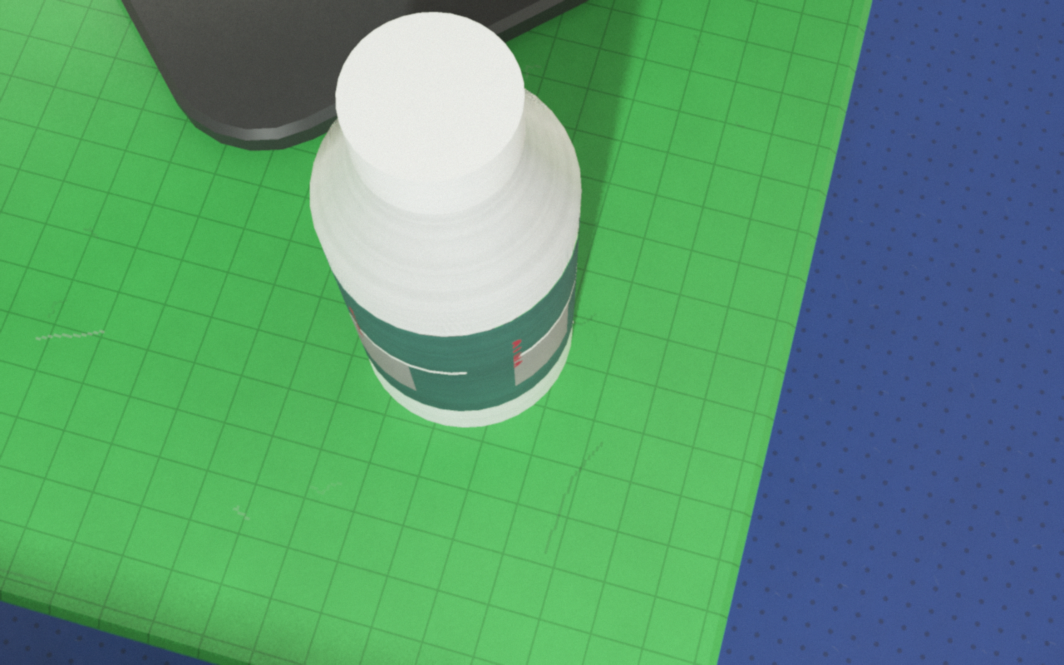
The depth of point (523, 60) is 14 inches.
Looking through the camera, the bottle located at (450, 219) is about 9 inches away.
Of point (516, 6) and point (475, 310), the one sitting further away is point (516, 6).
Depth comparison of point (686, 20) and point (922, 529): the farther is point (922, 529).
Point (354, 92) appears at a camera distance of 9 inches.
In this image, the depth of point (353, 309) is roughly 11 inches.
